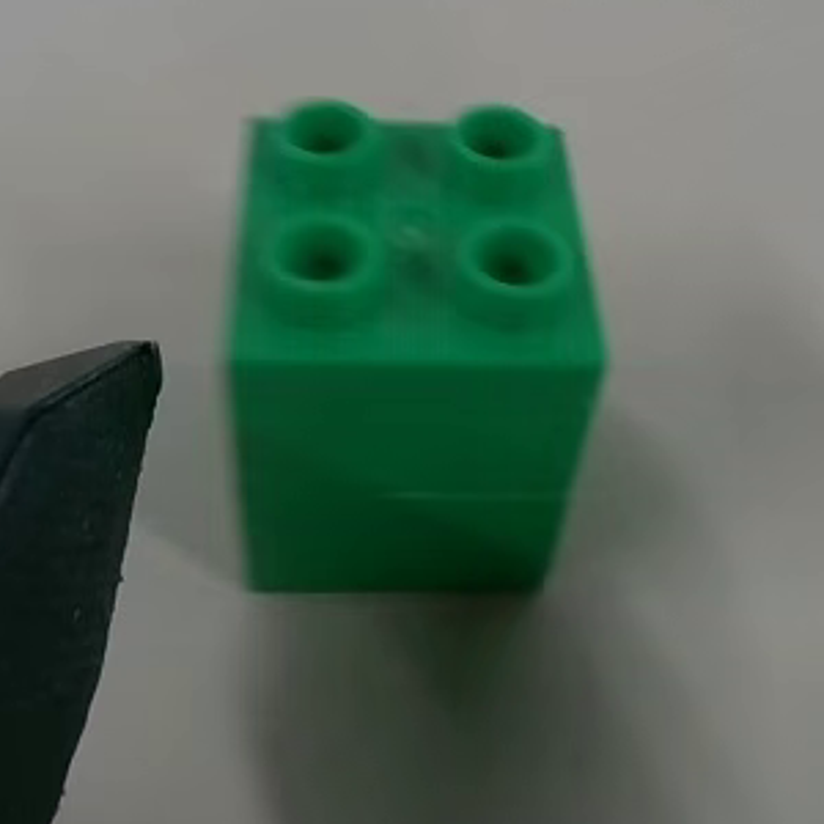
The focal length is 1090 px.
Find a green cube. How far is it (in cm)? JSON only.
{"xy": [413, 347], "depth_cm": 9.6}
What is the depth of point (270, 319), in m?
0.097
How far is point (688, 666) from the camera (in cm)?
11.4
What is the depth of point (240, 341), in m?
0.094
